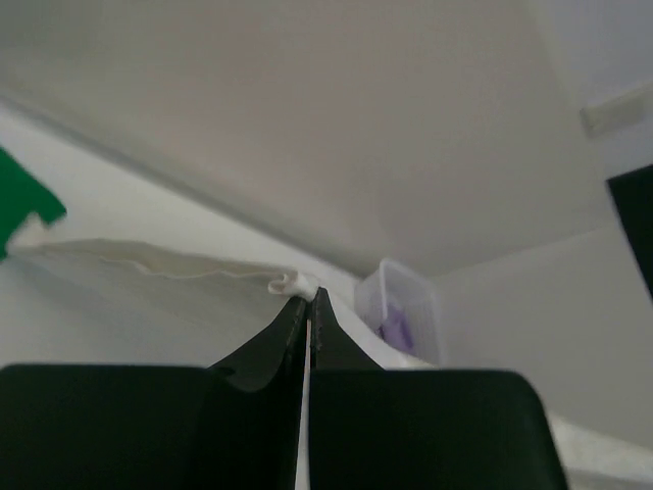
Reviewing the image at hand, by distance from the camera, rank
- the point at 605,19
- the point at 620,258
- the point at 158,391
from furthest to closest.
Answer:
1. the point at 620,258
2. the point at 605,19
3. the point at 158,391

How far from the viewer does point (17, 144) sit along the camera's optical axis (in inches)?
19.26

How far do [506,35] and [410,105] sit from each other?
13.1 cm

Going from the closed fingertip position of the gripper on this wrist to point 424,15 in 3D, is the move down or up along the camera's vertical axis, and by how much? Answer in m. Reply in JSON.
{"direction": "up", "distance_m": 0.253}

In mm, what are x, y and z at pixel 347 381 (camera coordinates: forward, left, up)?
(33, -2, -11)

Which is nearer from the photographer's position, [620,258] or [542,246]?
[620,258]

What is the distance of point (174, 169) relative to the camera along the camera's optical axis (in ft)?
2.100

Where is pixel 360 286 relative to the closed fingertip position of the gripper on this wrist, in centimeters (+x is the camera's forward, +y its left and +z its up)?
(79.6, -8.6, -7.2)

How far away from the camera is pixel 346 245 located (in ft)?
2.942

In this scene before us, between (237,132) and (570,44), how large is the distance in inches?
16.46

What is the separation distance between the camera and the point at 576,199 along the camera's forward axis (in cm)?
72.7

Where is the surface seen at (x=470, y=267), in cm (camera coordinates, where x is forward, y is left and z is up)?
(102.8, -37.1, -4.9)

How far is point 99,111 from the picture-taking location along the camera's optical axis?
1.722 ft

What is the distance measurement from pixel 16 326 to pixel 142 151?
0.957 ft

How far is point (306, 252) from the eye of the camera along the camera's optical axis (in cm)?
86.4

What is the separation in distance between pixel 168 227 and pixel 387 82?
0.384 meters

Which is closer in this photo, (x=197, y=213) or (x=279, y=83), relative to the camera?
(x=279, y=83)

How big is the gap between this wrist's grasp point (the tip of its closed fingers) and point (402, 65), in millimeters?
394

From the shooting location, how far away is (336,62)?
1.492 feet

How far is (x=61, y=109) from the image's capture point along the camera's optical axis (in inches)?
20.51

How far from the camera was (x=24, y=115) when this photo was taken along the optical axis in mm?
507

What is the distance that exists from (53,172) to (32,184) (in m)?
0.039

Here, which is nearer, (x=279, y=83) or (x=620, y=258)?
(x=279, y=83)

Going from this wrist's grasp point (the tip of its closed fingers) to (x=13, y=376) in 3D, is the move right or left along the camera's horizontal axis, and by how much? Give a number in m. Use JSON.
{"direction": "left", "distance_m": 0.021}

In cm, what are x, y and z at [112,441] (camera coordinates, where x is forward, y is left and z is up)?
(3.0, 1.6, -1.5)

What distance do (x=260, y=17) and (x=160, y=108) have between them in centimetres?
19.6

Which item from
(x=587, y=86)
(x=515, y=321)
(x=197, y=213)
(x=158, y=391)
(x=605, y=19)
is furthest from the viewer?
(x=515, y=321)
